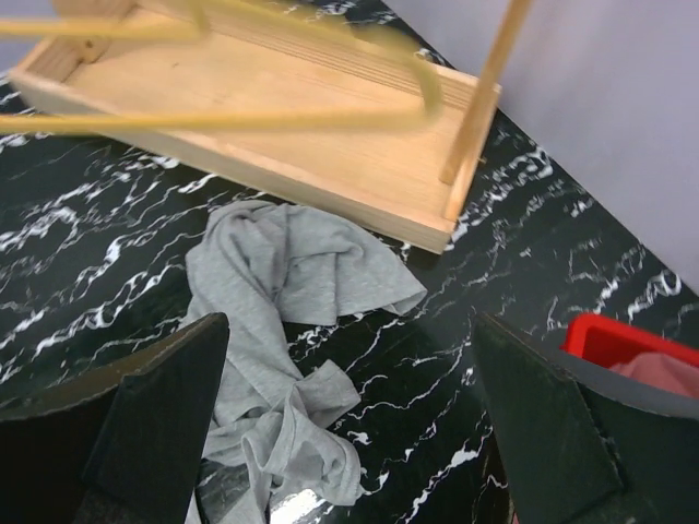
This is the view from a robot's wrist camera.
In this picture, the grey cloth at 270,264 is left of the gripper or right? Left.
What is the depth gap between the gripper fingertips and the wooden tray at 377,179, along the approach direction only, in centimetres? 34.7 centimetres along the approach axis.
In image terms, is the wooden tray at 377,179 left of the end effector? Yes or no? no
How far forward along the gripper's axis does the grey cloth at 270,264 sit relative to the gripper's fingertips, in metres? 0.183 metres more.
